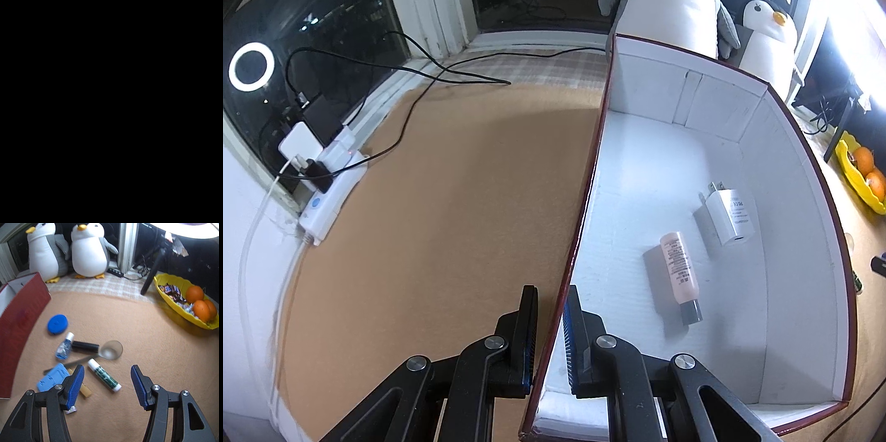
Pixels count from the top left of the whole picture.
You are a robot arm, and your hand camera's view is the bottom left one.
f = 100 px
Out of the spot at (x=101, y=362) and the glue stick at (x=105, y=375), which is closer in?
The glue stick at (x=105, y=375), it seems.
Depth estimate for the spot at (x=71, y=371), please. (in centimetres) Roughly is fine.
17 centimetres from the camera.
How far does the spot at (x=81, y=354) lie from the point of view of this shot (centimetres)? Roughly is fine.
Around 19 centimetres.
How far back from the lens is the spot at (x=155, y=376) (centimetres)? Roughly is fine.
About 18 centimetres from the camera.
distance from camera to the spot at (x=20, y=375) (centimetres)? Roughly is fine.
Close to 16 centimetres.
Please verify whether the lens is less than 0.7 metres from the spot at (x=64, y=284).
Yes.
